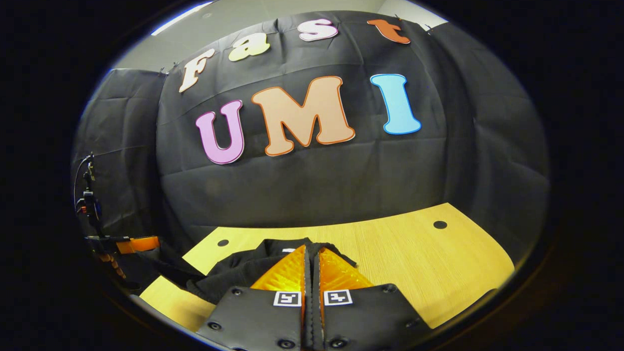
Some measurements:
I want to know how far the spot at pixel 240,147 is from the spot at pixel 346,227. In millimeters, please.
569 millimetres
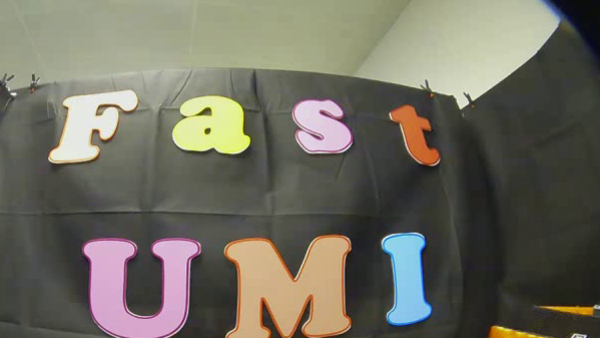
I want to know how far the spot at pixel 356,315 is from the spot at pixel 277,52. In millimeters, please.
2243 millimetres
